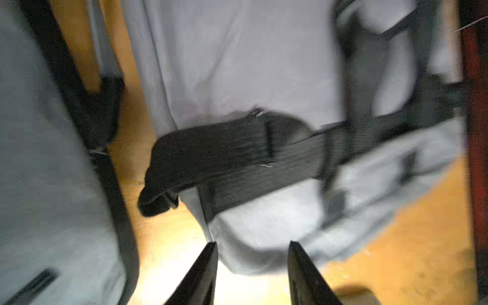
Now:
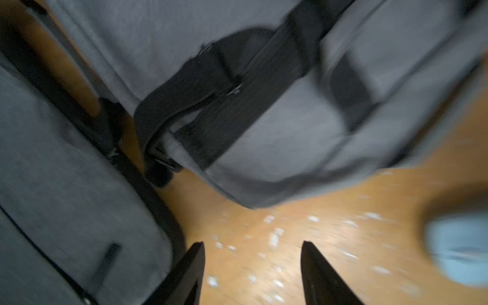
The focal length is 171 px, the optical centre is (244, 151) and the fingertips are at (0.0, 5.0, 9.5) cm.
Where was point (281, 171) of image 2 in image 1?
[268, 243]
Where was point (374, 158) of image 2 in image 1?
[327, 256]
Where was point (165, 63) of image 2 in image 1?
[215, 99]
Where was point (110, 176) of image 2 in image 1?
[85, 181]
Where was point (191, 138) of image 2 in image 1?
[209, 187]
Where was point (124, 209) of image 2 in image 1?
[86, 229]
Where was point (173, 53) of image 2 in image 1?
[228, 95]
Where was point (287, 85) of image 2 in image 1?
[302, 179]
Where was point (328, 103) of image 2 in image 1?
[321, 205]
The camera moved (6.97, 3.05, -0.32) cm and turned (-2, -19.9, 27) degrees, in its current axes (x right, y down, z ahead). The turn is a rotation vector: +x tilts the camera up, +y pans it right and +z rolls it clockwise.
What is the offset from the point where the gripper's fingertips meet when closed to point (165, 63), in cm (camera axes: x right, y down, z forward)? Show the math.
Match in image 1: (215, 99)
Lens distortion: small
Corrected for the turn = (215, 99) rotated by (2, 19.9, -27) degrees = (251, 99)
Shift in x = 251 − 165 = 86 px
Pixels from centre = 251 − 244 = 7 px
Depth = (focal length × move right − pixels from centre × move ahead) ÷ shift = (171 × 6.97 − 7 × (-0.32)) ÷ 86 = (1191.87 − (-2.24)) ÷ 86 = 1194.11 ÷ 86 = 13.9 cm
Right of the camera ≈ -6.5 cm
Down from the camera ≈ -6.7 cm
Offset = (right, down, depth) − fingertips = (-6.5, -6.7, 13.9) − (0.0, 5.0, 9.5) = (-6.5, -11.7, 4.4) cm
Between the fingers? no
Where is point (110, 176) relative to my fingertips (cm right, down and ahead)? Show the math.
Match in image 1: (85, 181)
Lens distortion: small
Corrected for the turn = (85, 181) rotated by (2, 19.9, -27) degrees = (192, 213)
Shift in x = 192 − 110 = 82 px
Pixels from centre = 192 − 244 = -52 px
Depth = (focal length × move right − pixels from centre × move ahead) ÷ shift = (171 × 6.97 − (-52) × (-0.32)) ÷ 82 = (1191.87 − 16.64) ÷ 82 = 1175.23 ÷ 82 = 14.3 cm
Right of the camera = (x − centre x) × depth ÷ focal length = (110 − 244) × 14.3 ÷ 171 = -11.2 cm
Down from the camera = (y − centre y) × depth ÷ focal length = (176 − 151) × 14.3 ÷ 171 = 2.1 cm
Offset = (right, down, depth) − fingertips = (-11.2, 2.1, 14.3) − (0.0, 5.0, 9.5) = (-11.2, -2.9, 4.8) cm
Between the fingers? no
